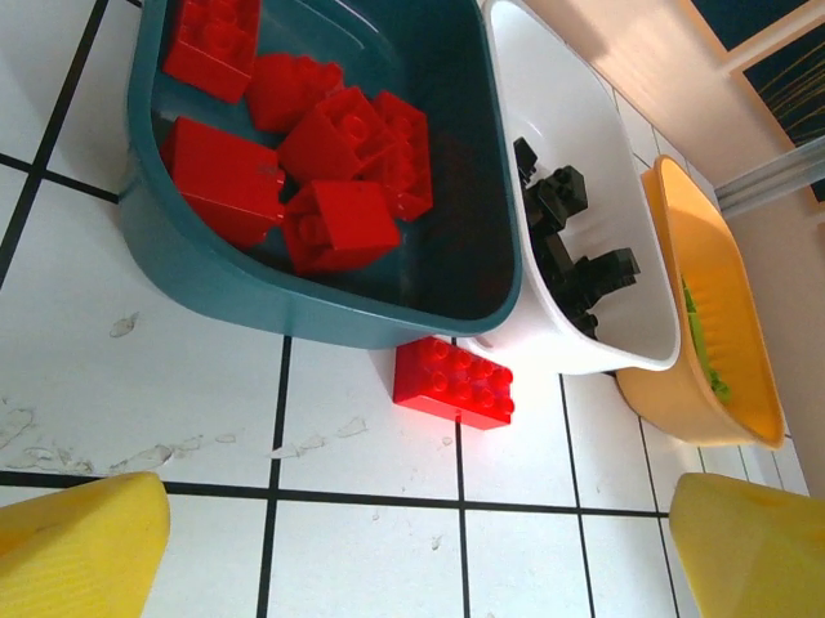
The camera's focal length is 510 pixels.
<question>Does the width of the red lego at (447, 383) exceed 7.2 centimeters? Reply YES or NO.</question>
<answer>NO</answer>
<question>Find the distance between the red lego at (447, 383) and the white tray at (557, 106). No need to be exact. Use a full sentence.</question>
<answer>The distance separating the red lego at (447, 383) and the white tray at (557, 106) is roughly 28 centimeters.</answer>
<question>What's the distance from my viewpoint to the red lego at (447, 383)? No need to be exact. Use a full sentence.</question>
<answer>The distance from the camera to the red lego at (447, 383) comes out to 24 centimeters.</answer>
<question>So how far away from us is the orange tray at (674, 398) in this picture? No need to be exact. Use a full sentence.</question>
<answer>Along the camera's viewing axis, the orange tray at (674, 398) is 35 centimeters out.</answer>
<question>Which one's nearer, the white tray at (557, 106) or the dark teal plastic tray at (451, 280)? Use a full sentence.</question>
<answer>In this photo, of the white tray at (557, 106) and the dark teal plastic tray at (451, 280), the one closer to the camera is the dark teal plastic tray.</answer>
